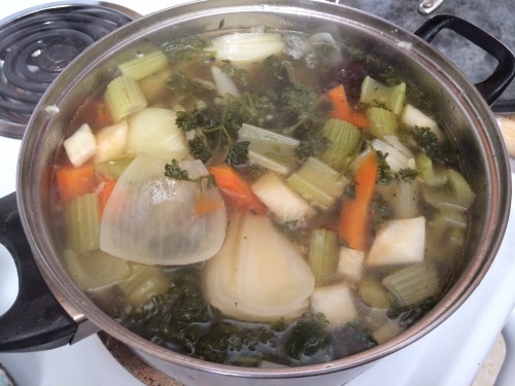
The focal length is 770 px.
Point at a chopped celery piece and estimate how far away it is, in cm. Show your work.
Pixel: (95, 269)
Endpoints: (65, 265), (130, 273)
Size in the image = √((130 - 65)² + (273 - 265)²) = 65 px
Real size ≈ 3.7 cm
Distance from the camera = focal length · real size / size in the image = 770 · 3.7 / 65 = 43.8 cm
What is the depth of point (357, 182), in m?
0.476
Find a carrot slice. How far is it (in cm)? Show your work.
Pixel: (359, 206)
Endpoints: (350, 247), (371, 152)
Size in the image = √((371 - 350)² + (247 - 152)²) = 97 px
Real size ≈ 5.9 cm
Distance from the camera = focal length · real size / size in the image = 770 · 5.9 / 97 = 46.8 cm
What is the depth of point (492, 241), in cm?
42.0
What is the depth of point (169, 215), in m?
0.446
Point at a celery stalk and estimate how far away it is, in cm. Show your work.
Pixel: (317, 182)
Endpoints: (292, 174), (342, 190)
Size in the image = √((342 - 292)² + (190 - 174)²) = 52 px
Real size ≈ 3.3 cm
Distance from the camera = focal length · real size / size in the image = 770 · 3.3 / 52 = 48.9 cm
